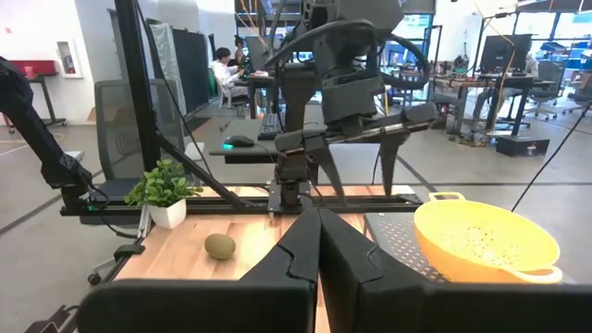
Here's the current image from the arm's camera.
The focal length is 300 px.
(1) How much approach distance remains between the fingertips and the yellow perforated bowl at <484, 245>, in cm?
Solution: 25.8 centimetres
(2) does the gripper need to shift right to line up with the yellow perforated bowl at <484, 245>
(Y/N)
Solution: Y
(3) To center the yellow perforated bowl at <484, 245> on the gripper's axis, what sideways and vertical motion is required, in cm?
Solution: right by 25.3 centimetres; down by 19.0 centimetres
